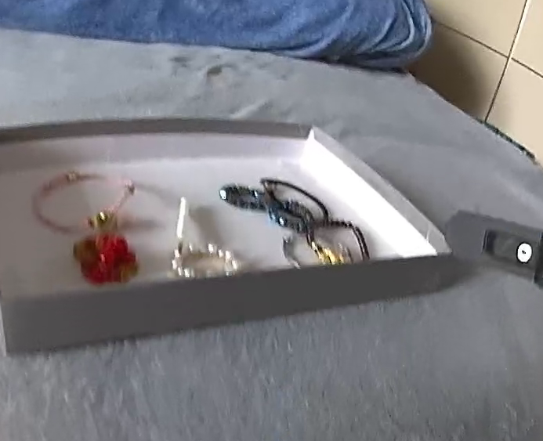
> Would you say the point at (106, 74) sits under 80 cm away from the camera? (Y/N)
Y
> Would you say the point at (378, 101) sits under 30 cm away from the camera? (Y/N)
N
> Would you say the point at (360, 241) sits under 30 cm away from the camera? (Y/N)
N
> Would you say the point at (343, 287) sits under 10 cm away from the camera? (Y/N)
N
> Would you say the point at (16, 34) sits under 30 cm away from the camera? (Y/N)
N
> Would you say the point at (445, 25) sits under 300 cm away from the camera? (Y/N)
Y
